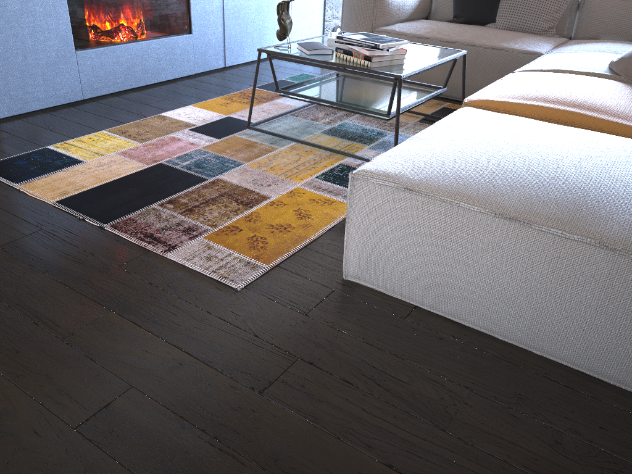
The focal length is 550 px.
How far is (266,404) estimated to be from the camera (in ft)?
3.95

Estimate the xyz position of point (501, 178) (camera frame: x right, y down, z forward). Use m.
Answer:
(0.48, -0.16, 1.41)

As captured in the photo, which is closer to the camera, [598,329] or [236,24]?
[598,329]

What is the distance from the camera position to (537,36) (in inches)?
137

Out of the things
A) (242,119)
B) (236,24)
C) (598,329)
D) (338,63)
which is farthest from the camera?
(236,24)

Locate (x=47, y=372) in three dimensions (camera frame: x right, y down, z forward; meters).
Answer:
(-0.62, 0.30, 1.26)

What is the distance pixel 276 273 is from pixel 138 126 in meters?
1.49

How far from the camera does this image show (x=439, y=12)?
13.2ft

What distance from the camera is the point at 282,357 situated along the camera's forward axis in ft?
4.39

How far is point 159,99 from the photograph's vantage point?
323 centimetres

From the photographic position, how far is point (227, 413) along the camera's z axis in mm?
1178

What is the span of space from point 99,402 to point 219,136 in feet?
5.65

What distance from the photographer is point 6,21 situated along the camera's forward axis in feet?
8.60

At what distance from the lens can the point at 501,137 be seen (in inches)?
64.9

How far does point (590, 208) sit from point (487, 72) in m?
2.27

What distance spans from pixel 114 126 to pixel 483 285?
6.92 ft

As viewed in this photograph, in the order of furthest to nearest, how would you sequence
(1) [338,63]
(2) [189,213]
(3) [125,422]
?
(1) [338,63] → (2) [189,213] → (3) [125,422]

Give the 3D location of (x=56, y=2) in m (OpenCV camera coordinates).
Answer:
(-1.32, -1.22, 2.79)

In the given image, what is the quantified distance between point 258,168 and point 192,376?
1.25 meters

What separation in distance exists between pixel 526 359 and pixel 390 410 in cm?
41

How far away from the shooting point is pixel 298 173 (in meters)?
2.33

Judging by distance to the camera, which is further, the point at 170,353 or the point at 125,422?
the point at 170,353

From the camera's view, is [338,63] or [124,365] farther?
[338,63]
